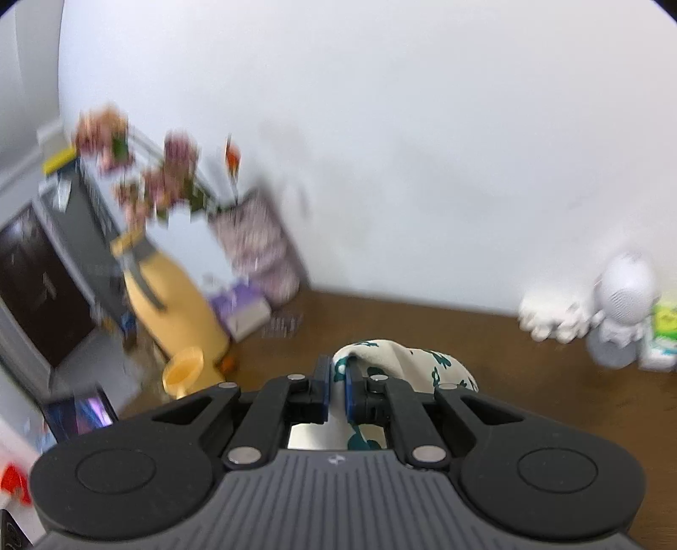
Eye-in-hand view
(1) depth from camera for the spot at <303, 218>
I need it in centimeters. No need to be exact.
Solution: 63
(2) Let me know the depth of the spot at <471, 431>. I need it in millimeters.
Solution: 61
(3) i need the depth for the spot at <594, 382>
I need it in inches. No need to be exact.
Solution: 11
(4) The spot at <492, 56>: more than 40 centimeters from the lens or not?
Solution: no
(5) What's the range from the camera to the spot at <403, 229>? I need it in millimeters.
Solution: 483
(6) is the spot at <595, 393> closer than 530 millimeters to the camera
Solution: yes
